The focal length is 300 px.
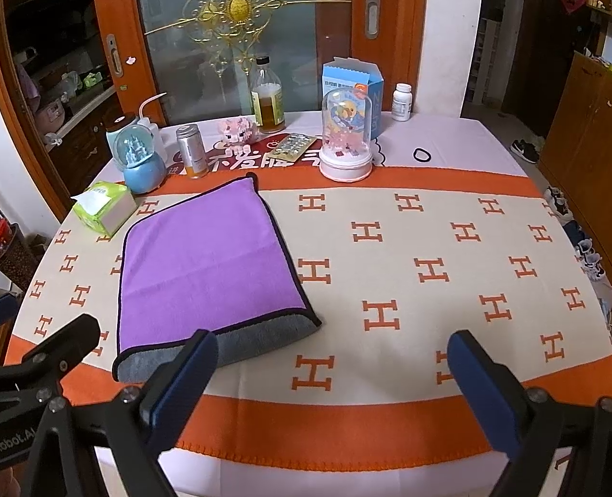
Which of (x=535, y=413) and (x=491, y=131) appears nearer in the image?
(x=535, y=413)

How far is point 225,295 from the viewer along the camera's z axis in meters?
0.401

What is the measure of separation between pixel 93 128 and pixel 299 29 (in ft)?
4.721

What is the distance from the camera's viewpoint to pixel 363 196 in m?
0.520

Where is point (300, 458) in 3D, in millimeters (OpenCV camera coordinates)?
(-12, 228, 260)

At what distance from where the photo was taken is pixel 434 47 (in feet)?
1.978

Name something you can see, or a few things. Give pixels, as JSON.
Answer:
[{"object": "hair tie", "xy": [422, 154]}]

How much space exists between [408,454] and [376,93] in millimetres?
649

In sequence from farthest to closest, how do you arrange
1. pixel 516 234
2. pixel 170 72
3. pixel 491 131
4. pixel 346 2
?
pixel 491 131 → pixel 170 72 → pixel 346 2 → pixel 516 234

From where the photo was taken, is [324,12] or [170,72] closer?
[324,12]

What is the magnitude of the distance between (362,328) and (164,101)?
2.956 feet

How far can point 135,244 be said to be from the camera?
1.570ft

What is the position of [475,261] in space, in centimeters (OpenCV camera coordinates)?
(26.6, 2.1, 40.9)

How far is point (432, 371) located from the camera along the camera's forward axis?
0.311m

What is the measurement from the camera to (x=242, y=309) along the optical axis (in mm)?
385

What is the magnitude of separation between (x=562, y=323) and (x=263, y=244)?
496 mm

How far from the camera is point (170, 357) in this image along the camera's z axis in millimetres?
332

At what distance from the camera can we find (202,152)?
57.2 centimetres
